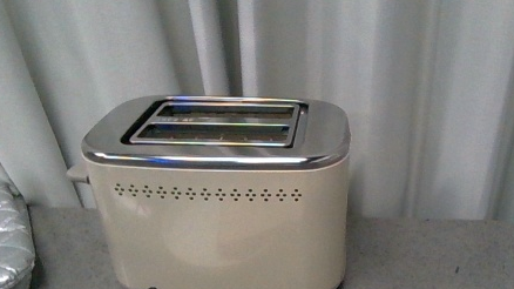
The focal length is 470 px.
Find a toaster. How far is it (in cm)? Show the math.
Pixel: (220, 190)
Edge pixels: (96, 202), (346, 202)
Size in pixels = 346 − 96 = 250 px
True size ≈ 23.3 cm
Depth = focal length × true size ÷ size in pixels = 470 × 23.3 ÷ 250 = 43.8 cm
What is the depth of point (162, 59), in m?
0.560
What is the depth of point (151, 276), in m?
0.472
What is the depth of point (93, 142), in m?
0.421
